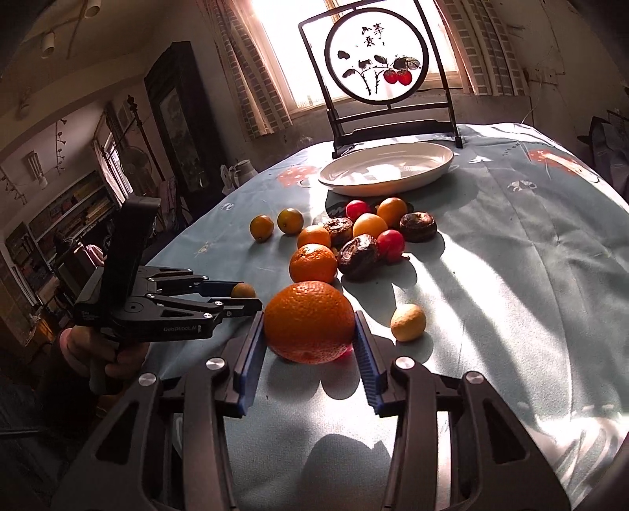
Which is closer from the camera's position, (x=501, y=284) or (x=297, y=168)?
(x=501, y=284)

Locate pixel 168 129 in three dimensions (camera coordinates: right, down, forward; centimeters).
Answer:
(-119.7, -105.5, 155.6)

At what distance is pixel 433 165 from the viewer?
0.39 meters

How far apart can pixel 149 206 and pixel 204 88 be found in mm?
1889

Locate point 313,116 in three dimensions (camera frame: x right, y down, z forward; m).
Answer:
(0.009, -0.817, 1.253)

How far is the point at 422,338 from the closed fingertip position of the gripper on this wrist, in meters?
0.08

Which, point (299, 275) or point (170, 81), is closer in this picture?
point (299, 275)

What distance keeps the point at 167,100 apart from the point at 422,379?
2.18m

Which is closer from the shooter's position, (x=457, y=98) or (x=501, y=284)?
(x=501, y=284)

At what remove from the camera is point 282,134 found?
141.0cm

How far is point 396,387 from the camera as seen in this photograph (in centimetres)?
6.7

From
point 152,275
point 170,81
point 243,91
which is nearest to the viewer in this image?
point 152,275

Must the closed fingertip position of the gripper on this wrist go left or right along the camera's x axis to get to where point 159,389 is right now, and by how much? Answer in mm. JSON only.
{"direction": "left", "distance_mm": 50}

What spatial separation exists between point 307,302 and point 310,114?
1427mm

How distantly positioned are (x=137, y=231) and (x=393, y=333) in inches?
7.60

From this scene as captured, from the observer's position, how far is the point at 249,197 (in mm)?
563

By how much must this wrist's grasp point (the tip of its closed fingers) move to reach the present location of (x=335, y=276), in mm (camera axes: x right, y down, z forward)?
(22, -16, 113)

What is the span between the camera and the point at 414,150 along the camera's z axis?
450mm

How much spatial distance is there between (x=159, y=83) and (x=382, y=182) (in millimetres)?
2116

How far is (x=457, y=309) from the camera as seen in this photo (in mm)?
157

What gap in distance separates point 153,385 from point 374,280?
0.643ft

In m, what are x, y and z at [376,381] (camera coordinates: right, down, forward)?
(0.021, 0.041, 0.070)

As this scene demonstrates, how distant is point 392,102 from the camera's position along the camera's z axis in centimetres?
53.6

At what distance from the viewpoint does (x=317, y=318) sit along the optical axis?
10.4 cm

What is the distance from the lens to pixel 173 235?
1883 mm

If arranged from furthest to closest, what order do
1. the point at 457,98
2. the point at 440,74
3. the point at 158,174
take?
the point at 158,174, the point at 457,98, the point at 440,74

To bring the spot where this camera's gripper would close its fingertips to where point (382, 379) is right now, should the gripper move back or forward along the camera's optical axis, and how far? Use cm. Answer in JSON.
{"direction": "back", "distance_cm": 5.9}
